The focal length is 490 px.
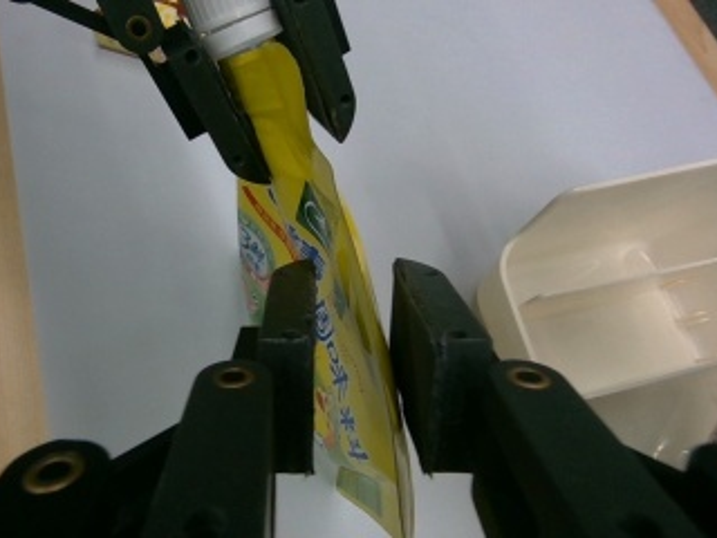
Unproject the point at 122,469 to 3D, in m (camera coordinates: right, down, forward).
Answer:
(-0.031, 0.027, 0.061)

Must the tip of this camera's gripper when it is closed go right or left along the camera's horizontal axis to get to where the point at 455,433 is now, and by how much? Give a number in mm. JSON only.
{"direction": "right", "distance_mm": 17}

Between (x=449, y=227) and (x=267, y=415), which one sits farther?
(x=449, y=227)

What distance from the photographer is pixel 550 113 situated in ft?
1.187

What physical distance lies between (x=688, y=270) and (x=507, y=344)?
103mm

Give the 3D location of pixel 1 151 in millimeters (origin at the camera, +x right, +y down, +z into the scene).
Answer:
(-225, -74, 283)

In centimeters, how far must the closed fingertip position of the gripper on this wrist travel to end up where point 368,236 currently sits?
19.2

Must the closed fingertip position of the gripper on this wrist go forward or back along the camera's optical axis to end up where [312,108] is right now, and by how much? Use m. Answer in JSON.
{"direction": "forward", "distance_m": 0.024}

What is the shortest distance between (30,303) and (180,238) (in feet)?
0.295

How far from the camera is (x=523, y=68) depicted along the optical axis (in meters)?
0.372

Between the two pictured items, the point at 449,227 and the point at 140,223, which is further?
the point at 449,227

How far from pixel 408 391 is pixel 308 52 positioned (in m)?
0.083

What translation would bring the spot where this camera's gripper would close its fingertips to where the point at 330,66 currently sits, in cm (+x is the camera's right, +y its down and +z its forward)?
(-0.5, -6.0, 1.0)

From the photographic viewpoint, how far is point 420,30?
36.9 centimetres

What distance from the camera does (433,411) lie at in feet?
0.256

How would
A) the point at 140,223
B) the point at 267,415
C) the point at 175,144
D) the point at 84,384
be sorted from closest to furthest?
the point at 267,415, the point at 84,384, the point at 140,223, the point at 175,144

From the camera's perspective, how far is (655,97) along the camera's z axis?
0.382 m

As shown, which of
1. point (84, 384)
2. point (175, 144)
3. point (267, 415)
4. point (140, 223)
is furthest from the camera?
point (175, 144)

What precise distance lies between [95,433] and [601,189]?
273mm

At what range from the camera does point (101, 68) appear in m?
0.309

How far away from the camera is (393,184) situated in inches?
12.53

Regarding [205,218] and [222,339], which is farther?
[205,218]

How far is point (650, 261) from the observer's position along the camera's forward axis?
12.72 inches

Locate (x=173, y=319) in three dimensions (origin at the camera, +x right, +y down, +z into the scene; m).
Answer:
(-0.104, 0.028, 0.263)

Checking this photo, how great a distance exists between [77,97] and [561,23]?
1.191 feet

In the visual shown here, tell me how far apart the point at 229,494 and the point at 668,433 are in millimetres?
313

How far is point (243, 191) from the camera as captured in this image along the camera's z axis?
0.159 meters
